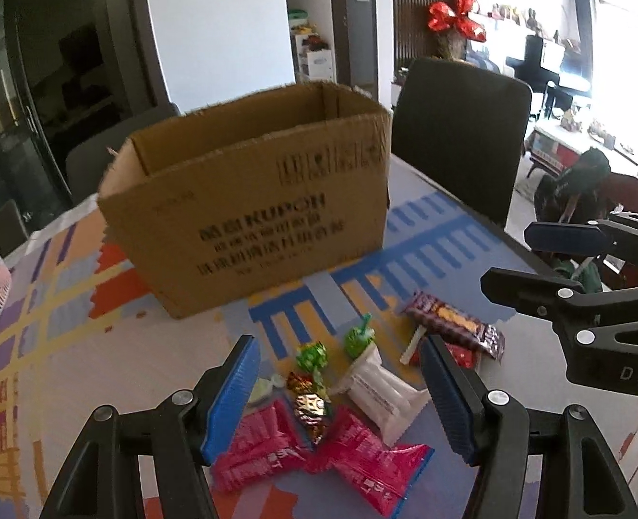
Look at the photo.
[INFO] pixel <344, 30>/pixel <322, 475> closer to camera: Pixel <322, 475>
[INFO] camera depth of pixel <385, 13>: 1.7 metres
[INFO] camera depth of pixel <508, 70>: 2.5 metres
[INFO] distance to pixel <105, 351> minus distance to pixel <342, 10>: -2.2 metres
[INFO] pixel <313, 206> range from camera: 0.2 metres
